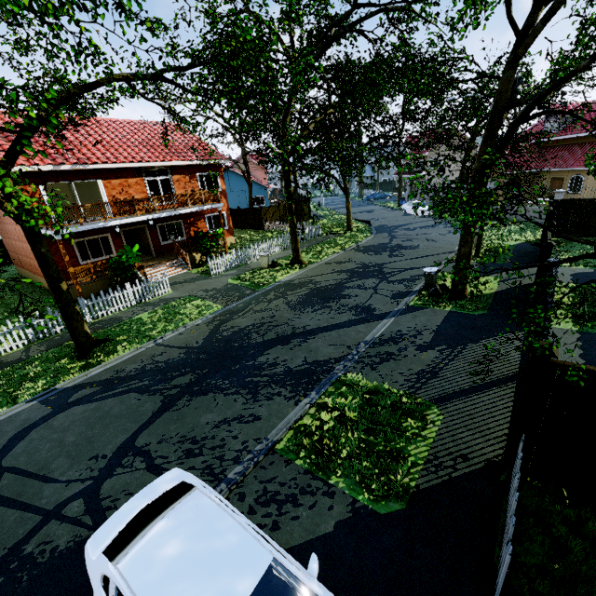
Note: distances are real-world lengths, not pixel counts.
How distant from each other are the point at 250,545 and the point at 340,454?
9.51ft

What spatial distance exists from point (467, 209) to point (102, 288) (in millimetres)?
18381

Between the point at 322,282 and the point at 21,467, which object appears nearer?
the point at 21,467

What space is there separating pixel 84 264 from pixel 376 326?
1696 cm

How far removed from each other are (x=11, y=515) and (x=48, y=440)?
1871 mm

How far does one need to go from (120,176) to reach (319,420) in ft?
62.1

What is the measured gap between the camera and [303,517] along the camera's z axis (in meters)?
5.02

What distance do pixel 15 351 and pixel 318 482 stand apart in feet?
41.7

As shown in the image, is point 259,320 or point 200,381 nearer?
point 200,381

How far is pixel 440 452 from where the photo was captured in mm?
5867

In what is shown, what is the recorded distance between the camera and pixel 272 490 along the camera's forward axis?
5.55 metres

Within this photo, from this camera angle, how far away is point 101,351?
432 inches

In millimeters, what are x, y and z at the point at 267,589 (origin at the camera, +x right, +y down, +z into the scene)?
(-390, 3758, 3836)

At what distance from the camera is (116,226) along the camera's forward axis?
59.7ft

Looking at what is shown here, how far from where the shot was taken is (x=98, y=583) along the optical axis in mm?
3672

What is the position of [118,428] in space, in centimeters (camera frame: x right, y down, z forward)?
(-443, 324, 737)

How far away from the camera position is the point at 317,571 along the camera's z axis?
344 cm

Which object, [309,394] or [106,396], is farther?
[106,396]

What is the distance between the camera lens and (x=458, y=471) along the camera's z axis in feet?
17.9

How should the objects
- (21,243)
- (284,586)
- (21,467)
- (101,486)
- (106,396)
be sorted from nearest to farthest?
(284,586), (101,486), (21,467), (106,396), (21,243)

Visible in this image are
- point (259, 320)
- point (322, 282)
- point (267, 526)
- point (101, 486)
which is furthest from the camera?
point (322, 282)

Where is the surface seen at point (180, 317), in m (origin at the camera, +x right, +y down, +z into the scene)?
(-5.23, 0.85, 13.23)

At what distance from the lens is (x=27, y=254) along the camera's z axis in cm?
1816
